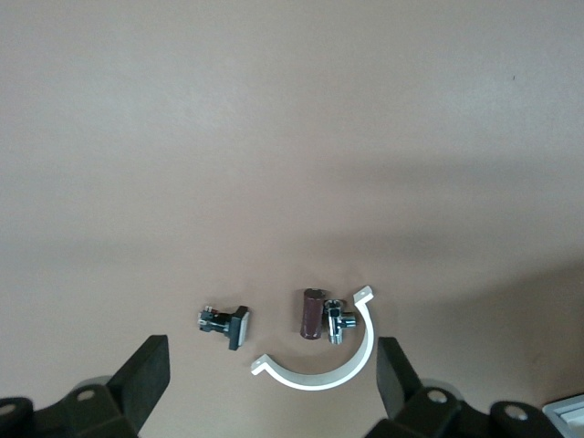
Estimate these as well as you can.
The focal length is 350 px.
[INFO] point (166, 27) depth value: 0.40 m
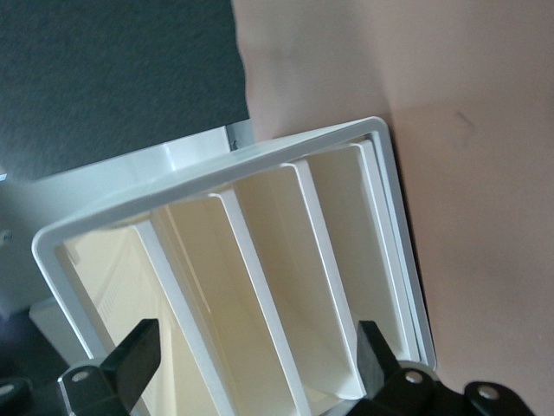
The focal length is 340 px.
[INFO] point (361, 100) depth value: 0.33 m
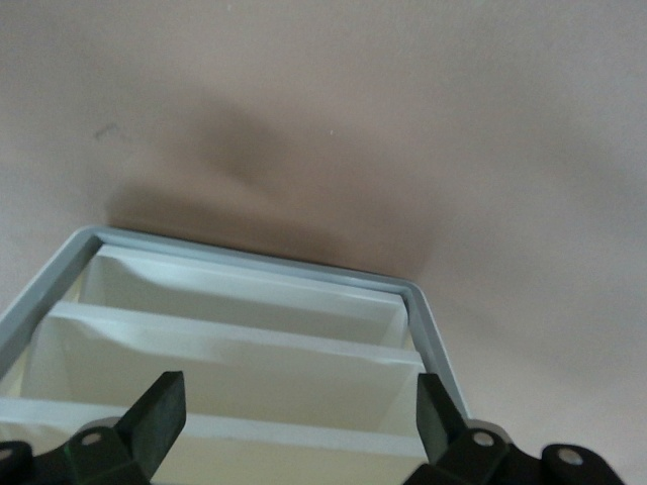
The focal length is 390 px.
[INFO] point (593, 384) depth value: 0.45 m
